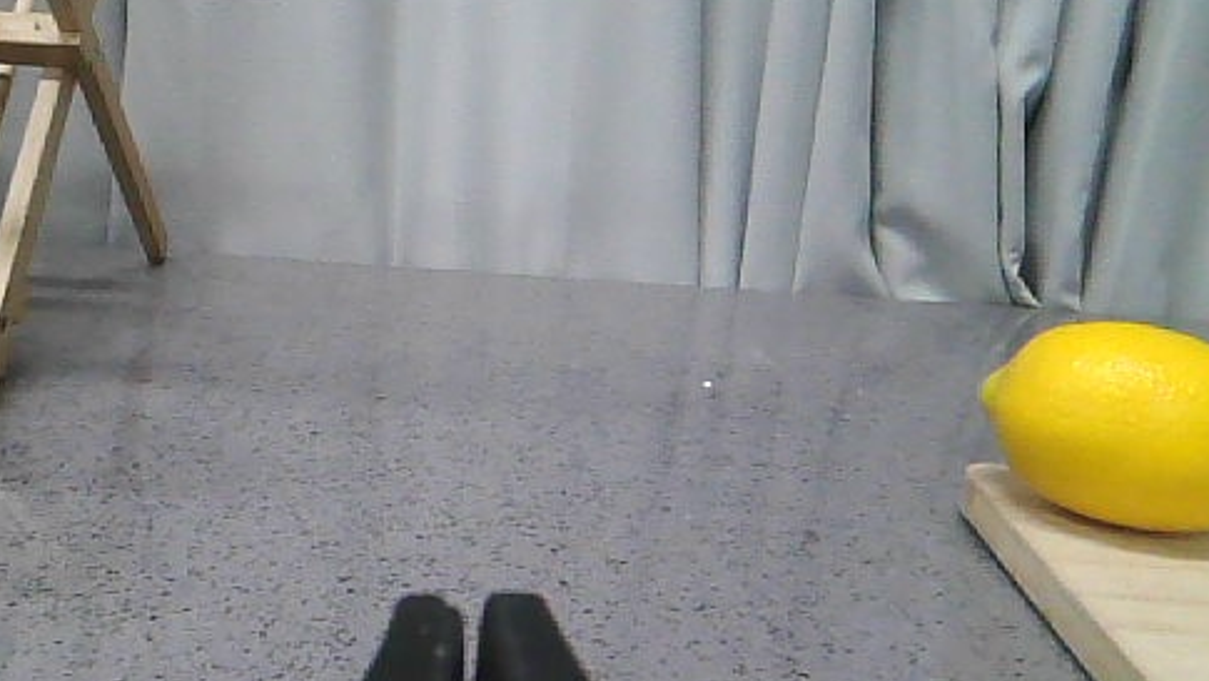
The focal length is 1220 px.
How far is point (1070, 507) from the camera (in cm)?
39.2
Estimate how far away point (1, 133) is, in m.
0.61
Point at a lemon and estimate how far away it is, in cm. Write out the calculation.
Position in the image: (1132, 425)
Edges: (1124, 323), (1124, 525)
Span in pixels = 525 − 323 = 202 px
True span ≈ 6.3 cm
Depth = focal length × true span ÷ span in pixels = 1220 × 6.3 ÷ 202 = 38.0 cm
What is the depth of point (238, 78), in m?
0.76
